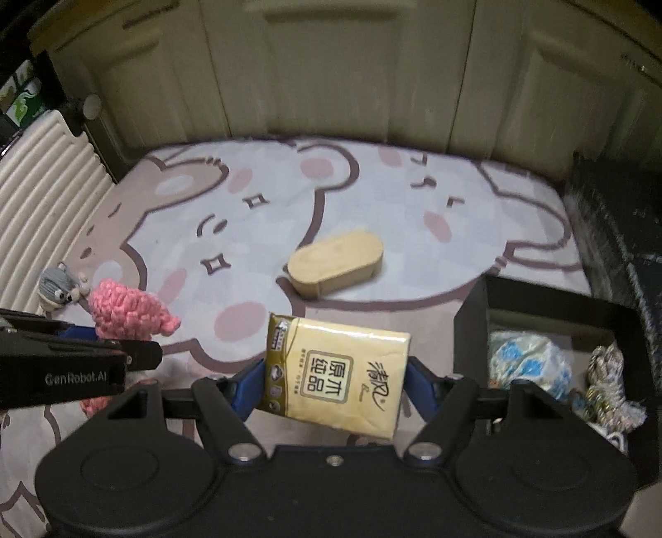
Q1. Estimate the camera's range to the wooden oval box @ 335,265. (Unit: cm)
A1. about 27.3 cm

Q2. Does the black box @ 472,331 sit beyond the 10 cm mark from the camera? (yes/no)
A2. yes

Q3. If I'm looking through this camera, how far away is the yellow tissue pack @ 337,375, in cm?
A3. about 11.9 cm

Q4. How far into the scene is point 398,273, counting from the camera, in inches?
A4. about 11.6 in

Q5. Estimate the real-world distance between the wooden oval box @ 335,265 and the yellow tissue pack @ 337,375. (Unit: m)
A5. about 0.164 m

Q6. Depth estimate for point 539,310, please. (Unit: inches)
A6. about 9.6 in

